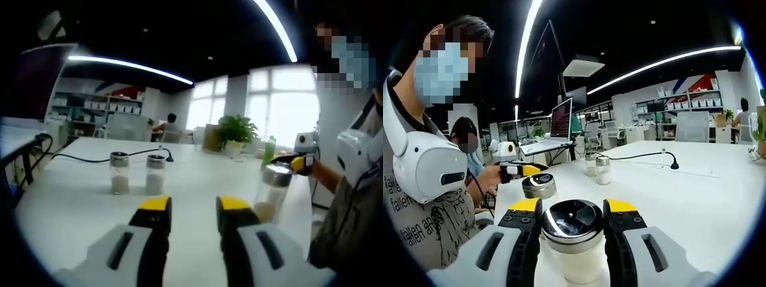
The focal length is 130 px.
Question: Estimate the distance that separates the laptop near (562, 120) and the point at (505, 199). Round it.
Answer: About 0.6 m

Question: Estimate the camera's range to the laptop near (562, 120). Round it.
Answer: About 0.8 m

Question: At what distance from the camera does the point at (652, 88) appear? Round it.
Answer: About 4.1 m

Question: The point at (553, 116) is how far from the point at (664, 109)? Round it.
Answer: About 3.5 m

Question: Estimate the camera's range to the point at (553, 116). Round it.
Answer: About 0.9 m

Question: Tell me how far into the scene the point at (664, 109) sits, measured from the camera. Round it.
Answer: About 2.9 m

